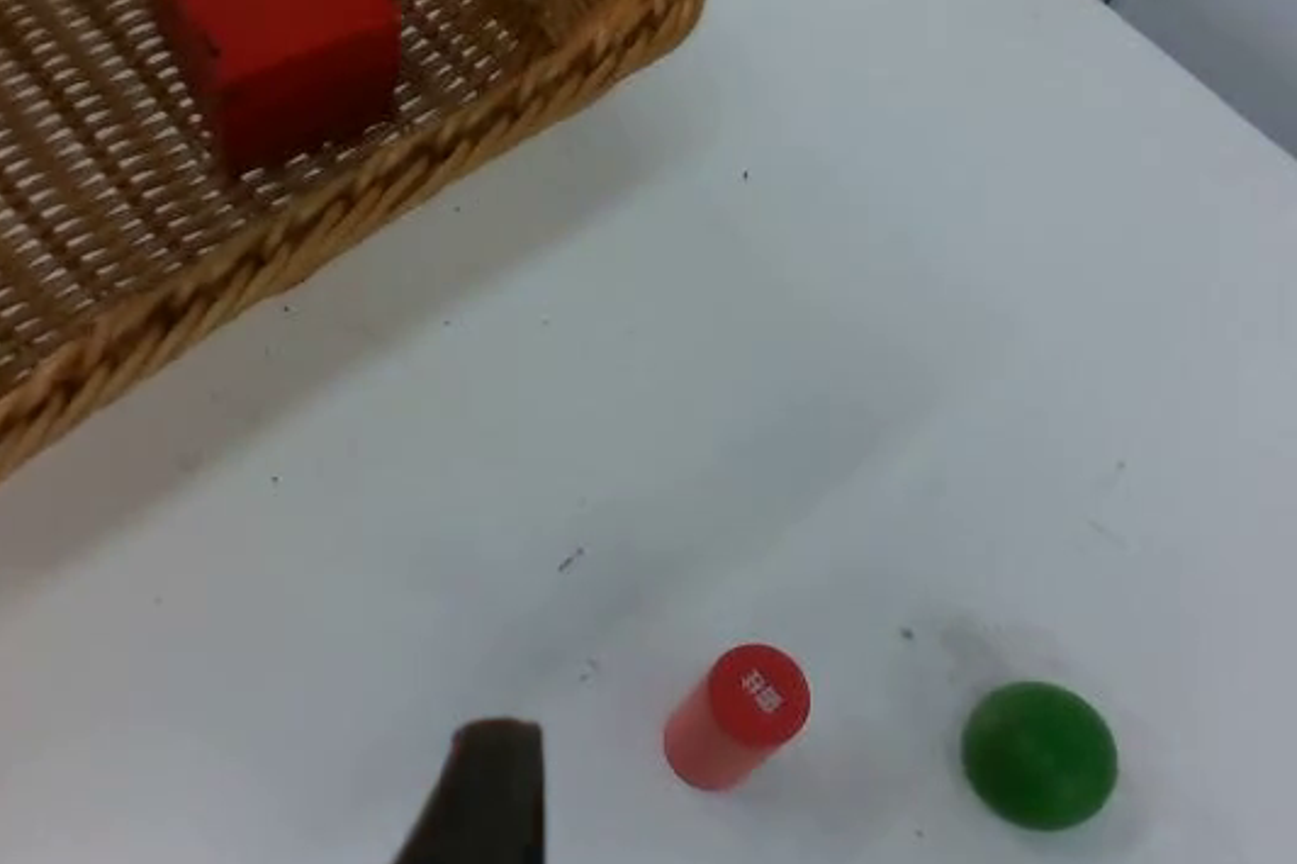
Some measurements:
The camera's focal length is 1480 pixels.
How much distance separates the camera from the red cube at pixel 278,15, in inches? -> 18.2 inches
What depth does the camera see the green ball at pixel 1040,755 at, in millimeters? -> 429 millimeters
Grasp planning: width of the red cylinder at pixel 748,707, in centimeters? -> 2.5 centimeters
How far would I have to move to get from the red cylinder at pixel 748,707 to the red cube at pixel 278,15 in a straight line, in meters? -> 0.252 meters
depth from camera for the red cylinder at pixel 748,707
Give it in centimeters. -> 40.1 centimeters
